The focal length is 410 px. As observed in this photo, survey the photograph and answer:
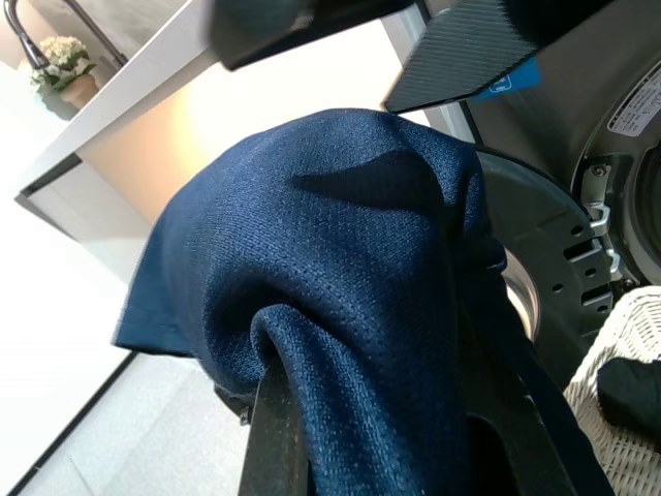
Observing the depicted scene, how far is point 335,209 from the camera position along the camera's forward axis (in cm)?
9.0

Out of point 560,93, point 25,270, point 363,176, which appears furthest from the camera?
point 25,270

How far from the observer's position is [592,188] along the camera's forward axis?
378 millimetres

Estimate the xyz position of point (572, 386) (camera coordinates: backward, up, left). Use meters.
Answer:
(-0.367, -0.125, -0.224)

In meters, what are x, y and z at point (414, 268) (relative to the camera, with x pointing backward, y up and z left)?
(-0.083, -0.004, -0.018)

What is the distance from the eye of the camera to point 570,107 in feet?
1.094

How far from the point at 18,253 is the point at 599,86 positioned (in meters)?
1.589

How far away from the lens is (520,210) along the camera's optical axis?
0.351 m

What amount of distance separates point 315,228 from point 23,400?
1.718 meters

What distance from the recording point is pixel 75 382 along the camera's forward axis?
1481mm

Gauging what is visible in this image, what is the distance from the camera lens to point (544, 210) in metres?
0.352

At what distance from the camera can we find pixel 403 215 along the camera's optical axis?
88mm

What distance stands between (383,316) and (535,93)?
33.8 cm

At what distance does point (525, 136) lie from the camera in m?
0.368

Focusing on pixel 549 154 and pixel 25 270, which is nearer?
pixel 549 154

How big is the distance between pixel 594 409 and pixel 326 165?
387mm

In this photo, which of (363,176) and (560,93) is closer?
(363,176)

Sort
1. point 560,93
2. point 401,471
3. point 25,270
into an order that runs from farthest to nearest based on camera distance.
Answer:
point 25,270 > point 560,93 > point 401,471

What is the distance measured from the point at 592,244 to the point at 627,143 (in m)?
0.092

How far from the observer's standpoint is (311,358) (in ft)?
0.256

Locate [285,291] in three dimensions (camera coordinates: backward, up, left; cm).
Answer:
(-8.6, -0.9, 0.9)

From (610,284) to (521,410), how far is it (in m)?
0.408
